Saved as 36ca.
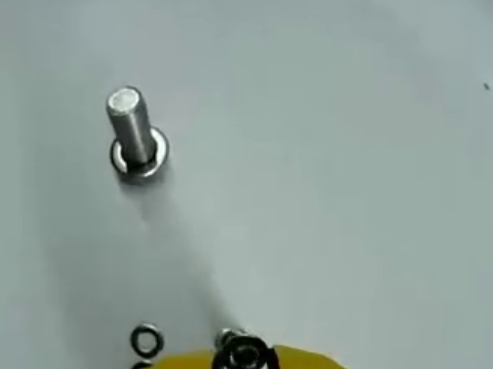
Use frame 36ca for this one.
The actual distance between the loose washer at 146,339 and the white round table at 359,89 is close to 24.8cm.
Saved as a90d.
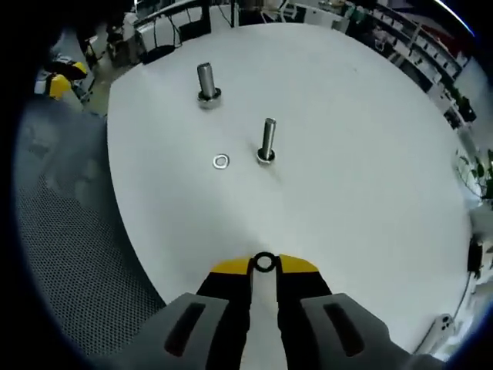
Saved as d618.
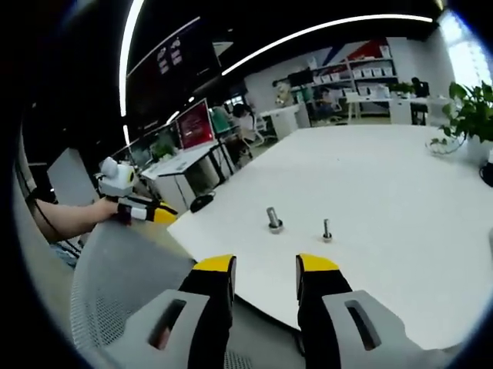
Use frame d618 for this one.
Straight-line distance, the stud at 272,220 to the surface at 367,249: 22.6cm.
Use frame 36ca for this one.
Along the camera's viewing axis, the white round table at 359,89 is 25.5cm out.
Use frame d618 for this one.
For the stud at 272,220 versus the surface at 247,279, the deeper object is the stud at 272,220.
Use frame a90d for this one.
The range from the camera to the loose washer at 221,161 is 18.0cm.
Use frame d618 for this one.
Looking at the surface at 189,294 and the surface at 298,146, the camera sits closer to the surface at 189,294.
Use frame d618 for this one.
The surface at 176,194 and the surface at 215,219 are 184.4cm apart.
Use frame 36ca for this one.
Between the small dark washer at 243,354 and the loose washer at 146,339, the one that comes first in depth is the small dark washer.
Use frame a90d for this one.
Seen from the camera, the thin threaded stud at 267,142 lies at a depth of 14.9cm.
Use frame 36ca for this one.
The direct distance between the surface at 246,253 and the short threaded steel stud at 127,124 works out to 10.0cm.
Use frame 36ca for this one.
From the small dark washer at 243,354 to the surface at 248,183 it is 11.5cm.
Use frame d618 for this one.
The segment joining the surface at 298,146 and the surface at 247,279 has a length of 76.9cm.
